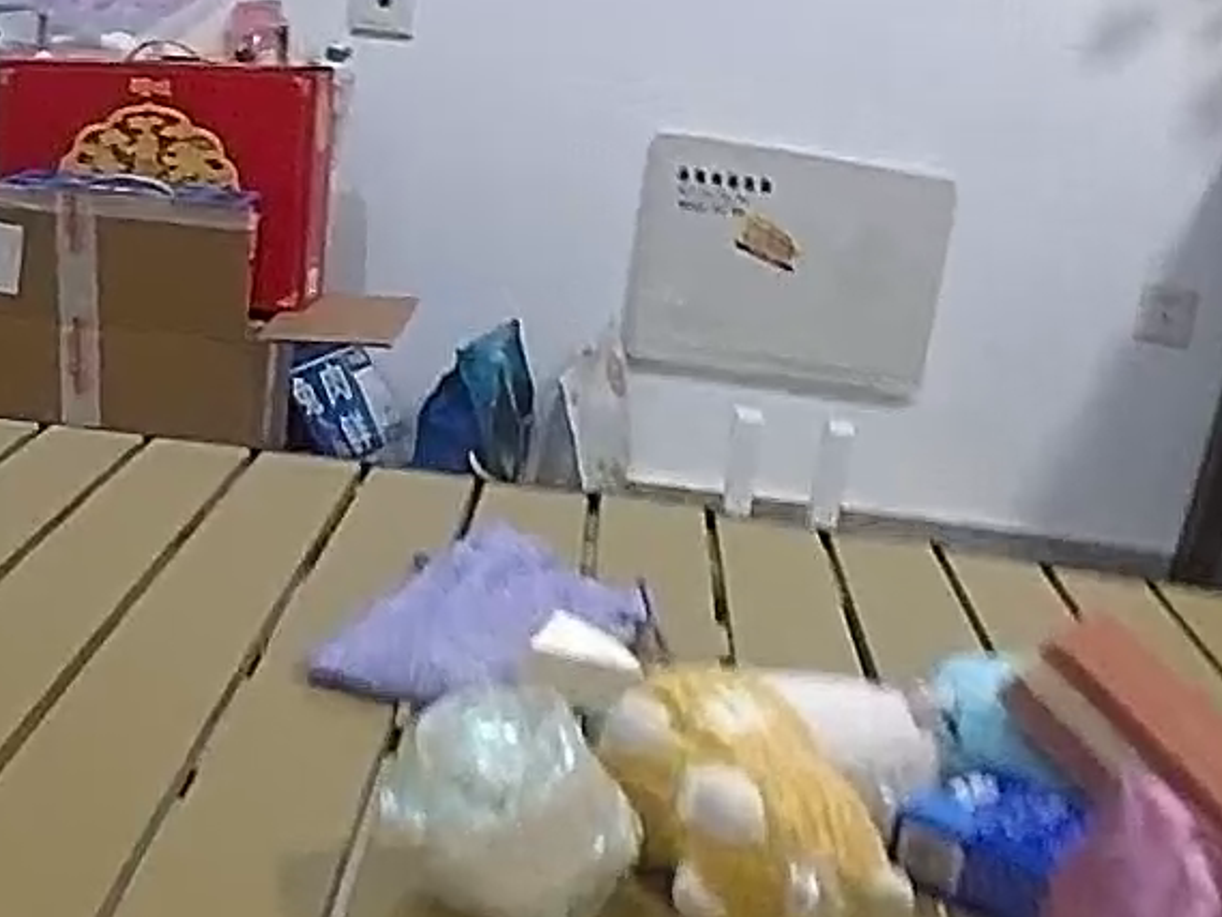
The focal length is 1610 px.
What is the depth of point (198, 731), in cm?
53.3
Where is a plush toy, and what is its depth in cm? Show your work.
Location: (763, 838)
Edge pixels: (647, 854), (831, 764)
Apparent size = √((831 - 647)² + (854 - 764)²) = 205 px
True size ≈ 5.9 cm
Depth = focal length · true size / apparent size = 1610 · 5.9 / 205 = 46.3 cm
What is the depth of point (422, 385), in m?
2.27
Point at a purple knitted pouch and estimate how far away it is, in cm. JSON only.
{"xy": [464, 615], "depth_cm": 61.5}
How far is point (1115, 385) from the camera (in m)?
2.35
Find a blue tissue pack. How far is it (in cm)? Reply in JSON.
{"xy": [978, 838], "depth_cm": 48.6}
